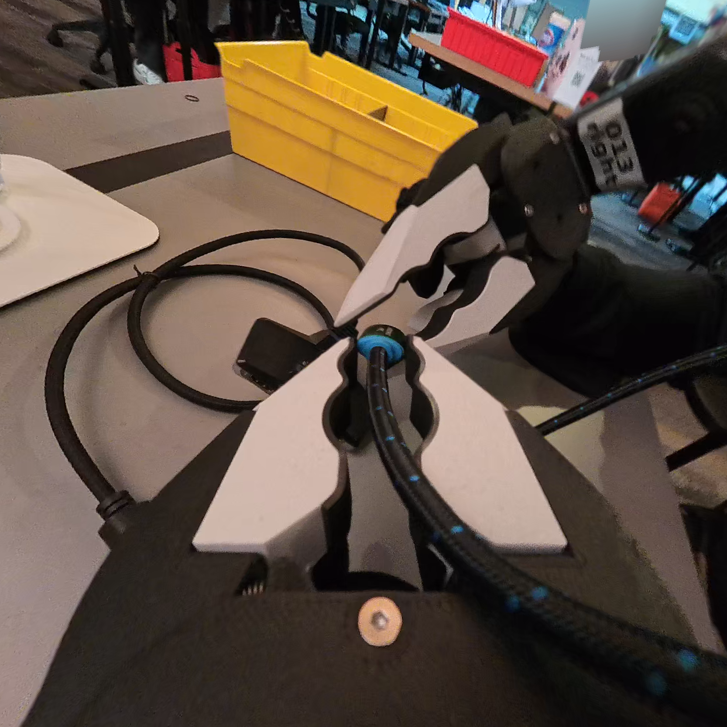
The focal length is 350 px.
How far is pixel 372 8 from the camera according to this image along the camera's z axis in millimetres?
3659

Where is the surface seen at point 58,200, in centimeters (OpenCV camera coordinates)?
(-25.2, -13.5, 31.3)

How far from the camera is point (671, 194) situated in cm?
381.3

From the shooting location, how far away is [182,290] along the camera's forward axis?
287 mm

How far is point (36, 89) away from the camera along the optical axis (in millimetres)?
1923

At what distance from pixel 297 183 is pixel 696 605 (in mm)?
555

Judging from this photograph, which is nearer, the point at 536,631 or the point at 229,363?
the point at 536,631

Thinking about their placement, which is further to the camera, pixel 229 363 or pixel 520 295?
pixel 229 363

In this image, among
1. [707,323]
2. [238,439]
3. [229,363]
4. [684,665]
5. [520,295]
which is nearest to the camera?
[684,665]

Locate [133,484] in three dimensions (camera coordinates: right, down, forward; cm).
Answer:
(-11.8, 6.3, 18.6)

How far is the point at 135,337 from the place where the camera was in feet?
0.769

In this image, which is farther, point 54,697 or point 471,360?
point 471,360

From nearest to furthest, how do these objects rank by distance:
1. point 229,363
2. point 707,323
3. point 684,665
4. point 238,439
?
point 684,665 → point 238,439 → point 229,363 → point 707,323

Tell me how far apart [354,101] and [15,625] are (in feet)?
2.143

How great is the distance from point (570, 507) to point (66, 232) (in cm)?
37.3

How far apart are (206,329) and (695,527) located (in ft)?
1.430

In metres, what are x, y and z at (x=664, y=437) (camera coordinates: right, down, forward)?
(1.311, 0.325, 1.446)

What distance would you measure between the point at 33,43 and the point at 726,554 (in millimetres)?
3631

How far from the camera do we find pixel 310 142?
42.1cm

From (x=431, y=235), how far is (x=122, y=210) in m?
0.300

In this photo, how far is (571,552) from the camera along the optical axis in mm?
58

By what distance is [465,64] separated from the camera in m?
1.378

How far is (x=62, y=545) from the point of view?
0.163 metres
